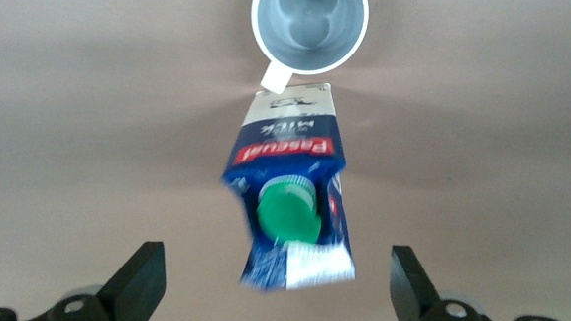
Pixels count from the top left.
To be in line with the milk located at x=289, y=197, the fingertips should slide 0.4 cm right.
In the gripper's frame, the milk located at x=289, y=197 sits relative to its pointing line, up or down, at 2.1 cm up.
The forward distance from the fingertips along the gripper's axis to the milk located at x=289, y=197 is 3.2 cm.
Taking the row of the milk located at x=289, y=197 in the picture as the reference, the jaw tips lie below it.
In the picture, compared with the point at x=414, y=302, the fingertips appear higher.
